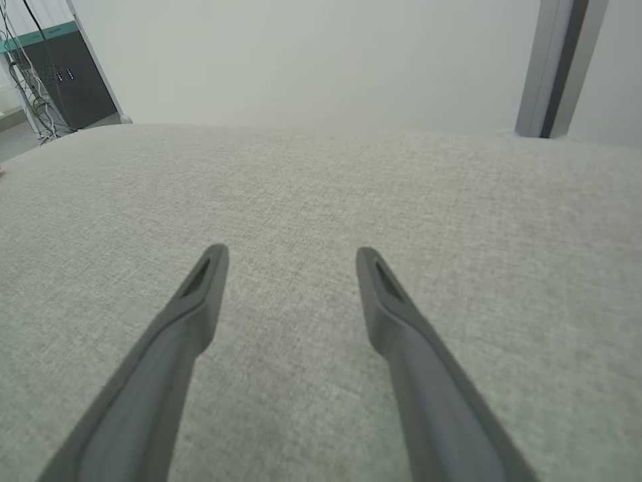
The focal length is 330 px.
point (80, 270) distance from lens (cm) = 15.8
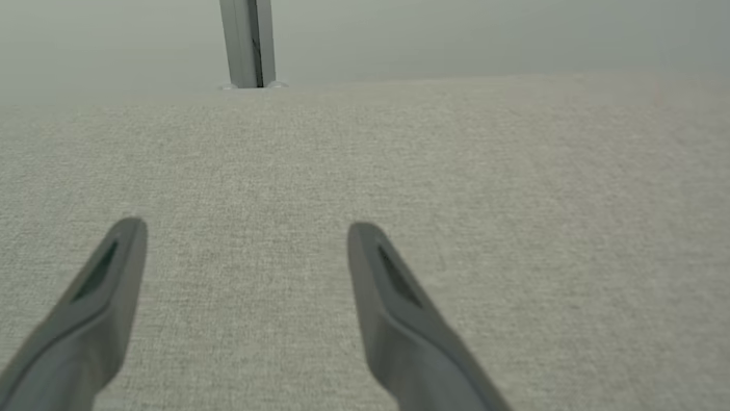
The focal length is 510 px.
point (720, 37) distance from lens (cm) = 70.0
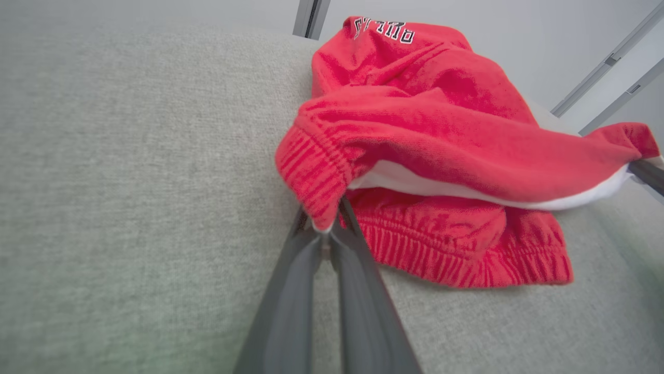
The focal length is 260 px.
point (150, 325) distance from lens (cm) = 7.4
